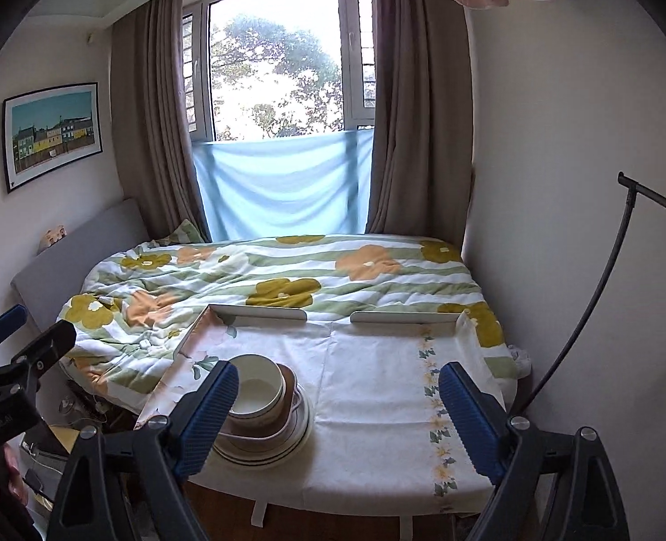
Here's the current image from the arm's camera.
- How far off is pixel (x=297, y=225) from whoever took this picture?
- 169.5 cm
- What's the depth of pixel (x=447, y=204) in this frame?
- 136.0 cm
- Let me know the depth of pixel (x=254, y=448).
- 29.5 cm
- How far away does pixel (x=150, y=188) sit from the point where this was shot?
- 145.1 cm
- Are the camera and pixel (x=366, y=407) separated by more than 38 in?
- No
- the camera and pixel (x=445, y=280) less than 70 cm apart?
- No
